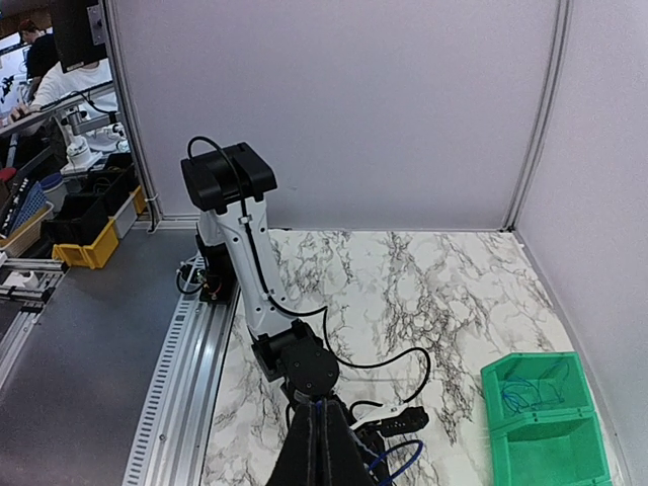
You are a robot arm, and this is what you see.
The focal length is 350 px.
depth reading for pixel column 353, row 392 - 541 millimeters
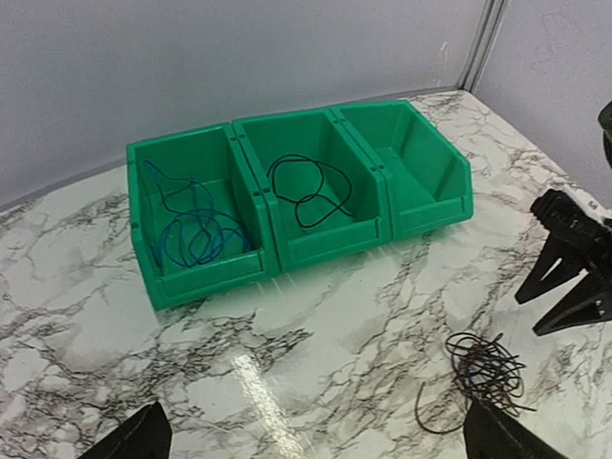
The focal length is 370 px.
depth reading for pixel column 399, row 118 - 479 millimeters
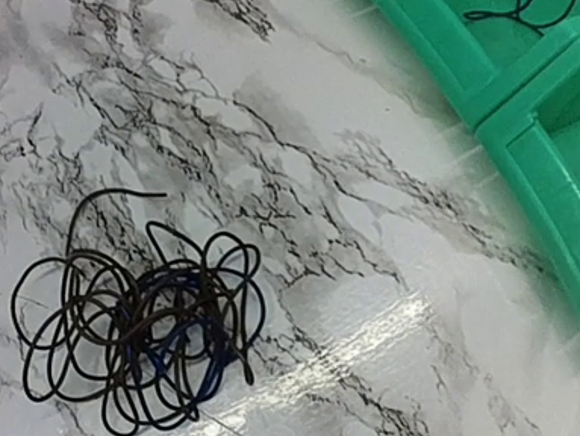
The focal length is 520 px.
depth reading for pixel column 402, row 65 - 281 millimeters
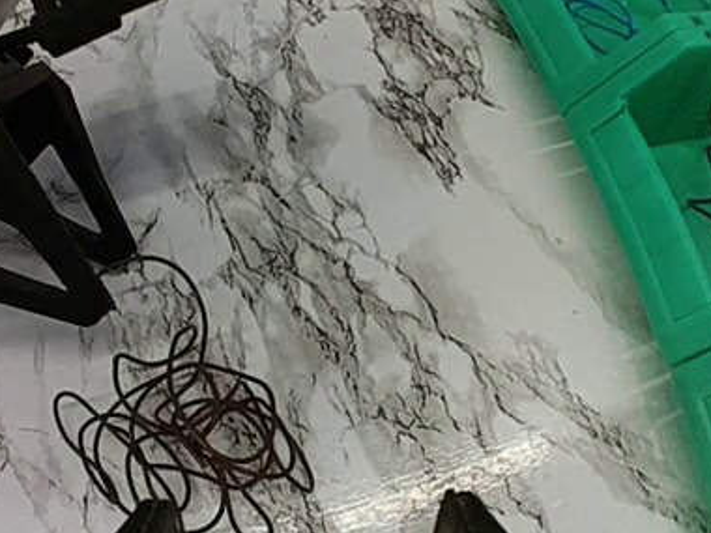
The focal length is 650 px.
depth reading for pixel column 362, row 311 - 266 millimeters
